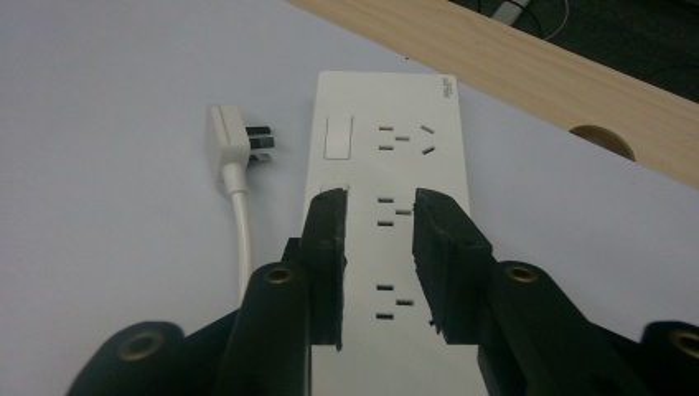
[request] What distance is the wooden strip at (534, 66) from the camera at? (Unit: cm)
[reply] 28.1 cm.
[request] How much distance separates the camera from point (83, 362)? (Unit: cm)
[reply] 17.4 cm.
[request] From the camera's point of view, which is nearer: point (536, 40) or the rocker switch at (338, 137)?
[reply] The rocker switch at (338, 137).
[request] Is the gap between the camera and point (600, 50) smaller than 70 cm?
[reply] No.
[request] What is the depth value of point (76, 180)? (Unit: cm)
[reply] 21.6 cm.
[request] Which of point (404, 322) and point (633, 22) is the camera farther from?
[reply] Point (633, 22).
